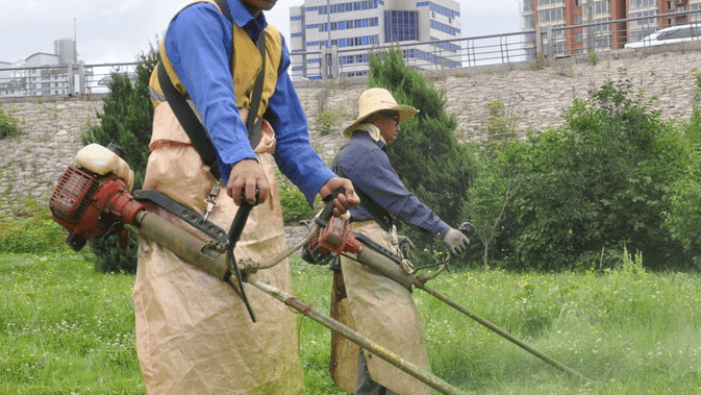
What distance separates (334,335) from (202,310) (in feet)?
9.28

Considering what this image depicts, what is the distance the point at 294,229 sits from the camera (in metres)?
21.8

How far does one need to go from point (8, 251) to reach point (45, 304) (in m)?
15.2

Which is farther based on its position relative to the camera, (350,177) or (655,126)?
(655,126)

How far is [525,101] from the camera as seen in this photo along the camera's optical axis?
2416cm

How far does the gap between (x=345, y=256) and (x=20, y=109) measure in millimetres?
25694

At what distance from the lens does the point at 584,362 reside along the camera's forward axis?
18.8ft

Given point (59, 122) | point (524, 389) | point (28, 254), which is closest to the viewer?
point (524, 389)

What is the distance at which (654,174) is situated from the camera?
584 inches

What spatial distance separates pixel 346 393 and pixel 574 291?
3.18m

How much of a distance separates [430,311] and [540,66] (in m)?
18.7

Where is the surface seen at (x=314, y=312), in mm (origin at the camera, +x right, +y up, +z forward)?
(-121, -383, 3324)

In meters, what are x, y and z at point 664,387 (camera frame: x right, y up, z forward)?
(1.51, -0.91, 4.69)

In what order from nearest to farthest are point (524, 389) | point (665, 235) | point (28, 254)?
point (524, 389) < point (665, 235) < point (28, 254)

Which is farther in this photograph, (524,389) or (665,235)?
(665,235)

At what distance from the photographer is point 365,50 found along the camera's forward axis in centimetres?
2468

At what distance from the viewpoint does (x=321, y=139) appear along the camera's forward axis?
80.7ft

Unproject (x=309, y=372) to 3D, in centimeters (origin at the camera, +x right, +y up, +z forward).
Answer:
(-27, -117, 664)

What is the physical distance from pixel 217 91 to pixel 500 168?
13.2 meters

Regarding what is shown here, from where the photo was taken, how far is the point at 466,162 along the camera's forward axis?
52.3ft

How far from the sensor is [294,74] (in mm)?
38959

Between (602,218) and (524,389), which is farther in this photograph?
(602,218)

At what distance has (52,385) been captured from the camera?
20.8 ft
